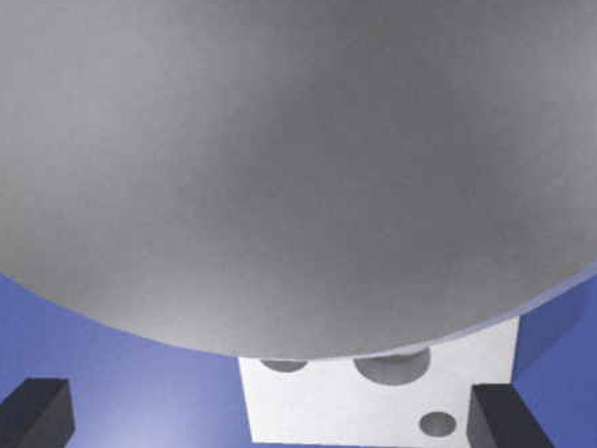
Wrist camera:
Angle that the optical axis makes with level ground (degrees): 59
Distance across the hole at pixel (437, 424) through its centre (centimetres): 1.2
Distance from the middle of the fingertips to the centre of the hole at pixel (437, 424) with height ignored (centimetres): 7.5
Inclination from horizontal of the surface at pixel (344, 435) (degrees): 0
